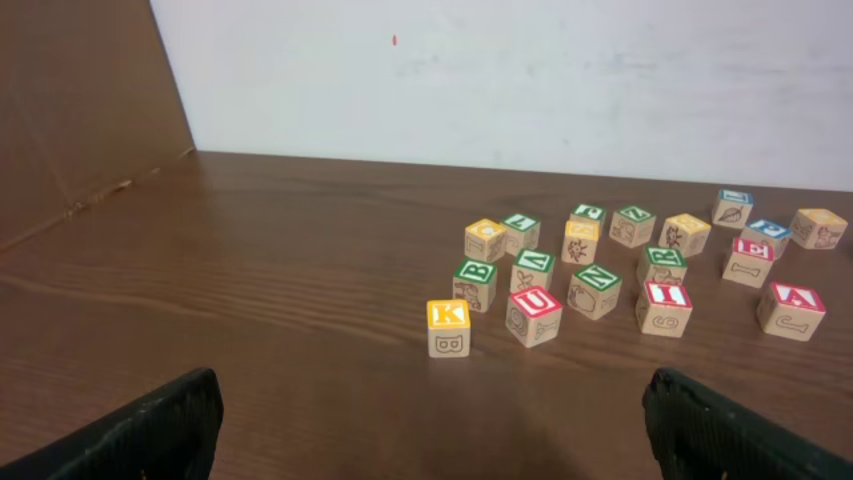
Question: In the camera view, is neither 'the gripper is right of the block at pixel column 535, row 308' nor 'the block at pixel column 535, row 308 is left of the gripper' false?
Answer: No

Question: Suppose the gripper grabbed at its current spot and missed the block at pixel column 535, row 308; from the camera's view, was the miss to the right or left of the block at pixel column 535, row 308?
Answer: Left

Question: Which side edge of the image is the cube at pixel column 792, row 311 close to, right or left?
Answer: Right

